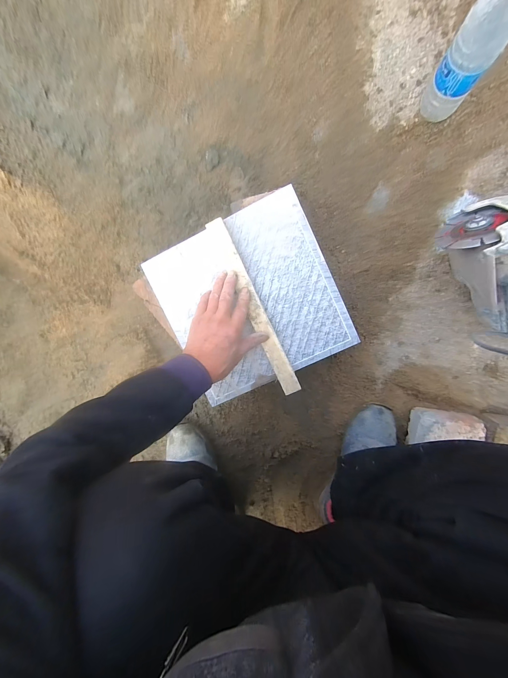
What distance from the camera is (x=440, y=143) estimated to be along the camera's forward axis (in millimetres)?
484

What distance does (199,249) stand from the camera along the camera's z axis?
0.470 metres

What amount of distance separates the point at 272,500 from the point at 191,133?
785 millimetres

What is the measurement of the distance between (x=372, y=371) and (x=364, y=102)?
1.649 ft

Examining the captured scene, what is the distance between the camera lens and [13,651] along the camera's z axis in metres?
0.139

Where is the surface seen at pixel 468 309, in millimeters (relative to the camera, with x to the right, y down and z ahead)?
(414, -56, 513)

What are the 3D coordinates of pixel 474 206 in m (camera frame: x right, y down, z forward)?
(0.343, -0.207, 0.415)

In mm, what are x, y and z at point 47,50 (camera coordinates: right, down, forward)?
(-388, -540, 499)

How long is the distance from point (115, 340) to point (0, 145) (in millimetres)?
447

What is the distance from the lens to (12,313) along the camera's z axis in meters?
0.575

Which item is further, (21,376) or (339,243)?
(21,376)

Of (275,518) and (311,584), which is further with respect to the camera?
(275,518)

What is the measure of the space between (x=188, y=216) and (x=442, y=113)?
1.572ft

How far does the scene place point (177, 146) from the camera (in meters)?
0.517

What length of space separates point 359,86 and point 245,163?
0.786ft

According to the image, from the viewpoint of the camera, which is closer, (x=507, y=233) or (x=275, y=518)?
(x=507, y=233)

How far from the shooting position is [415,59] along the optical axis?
467 millimetres

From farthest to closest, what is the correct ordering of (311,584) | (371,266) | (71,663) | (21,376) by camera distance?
(21,376)
(371,266)
(311,584)
(71,663)

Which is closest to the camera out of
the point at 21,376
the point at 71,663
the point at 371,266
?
the point at 71,663

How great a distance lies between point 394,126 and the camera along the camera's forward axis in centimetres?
48.5

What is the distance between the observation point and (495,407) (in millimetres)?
507

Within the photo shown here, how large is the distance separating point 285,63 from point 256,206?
0.275 meters

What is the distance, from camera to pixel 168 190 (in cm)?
52.7
